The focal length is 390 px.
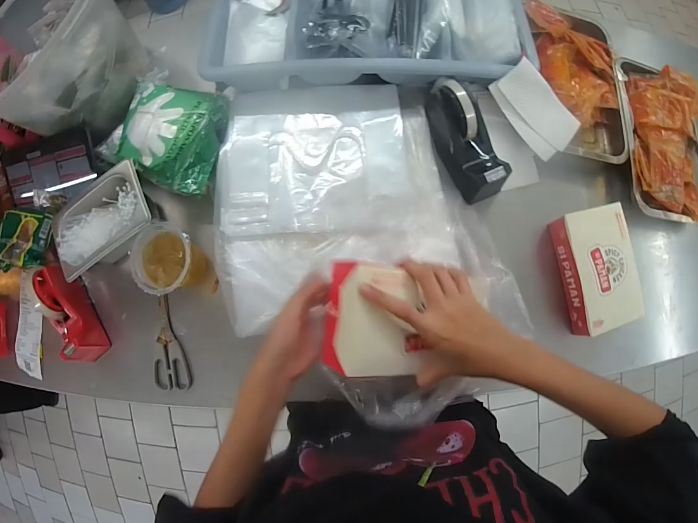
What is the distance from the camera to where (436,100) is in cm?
49.0

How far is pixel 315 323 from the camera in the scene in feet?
1.328

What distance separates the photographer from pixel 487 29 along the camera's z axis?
502mm

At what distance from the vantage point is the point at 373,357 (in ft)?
1.180

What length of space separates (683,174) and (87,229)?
96.5cm

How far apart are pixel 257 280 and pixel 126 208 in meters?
0.210

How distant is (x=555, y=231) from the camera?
20.21 inches

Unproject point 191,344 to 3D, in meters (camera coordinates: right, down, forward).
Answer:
(-0.234, 0.126, 0.538)

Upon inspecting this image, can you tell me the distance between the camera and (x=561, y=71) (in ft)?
1.586

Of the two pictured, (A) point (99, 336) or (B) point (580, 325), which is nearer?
(B) point (580, 325)

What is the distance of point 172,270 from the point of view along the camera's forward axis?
46.9 cm

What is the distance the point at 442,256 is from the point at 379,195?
11.6 centimetres

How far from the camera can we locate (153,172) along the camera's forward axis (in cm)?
51.4

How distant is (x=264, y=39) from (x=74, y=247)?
0.443 meters

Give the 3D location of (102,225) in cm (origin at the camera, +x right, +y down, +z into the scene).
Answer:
(-35.2, -4.5, 47.2)

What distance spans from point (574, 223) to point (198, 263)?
1.806ft

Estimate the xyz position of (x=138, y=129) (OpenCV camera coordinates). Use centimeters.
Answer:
(-33.4, -20.1, 52.4)

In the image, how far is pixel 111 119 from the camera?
0.544 metres

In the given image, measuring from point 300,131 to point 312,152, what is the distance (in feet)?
0.125
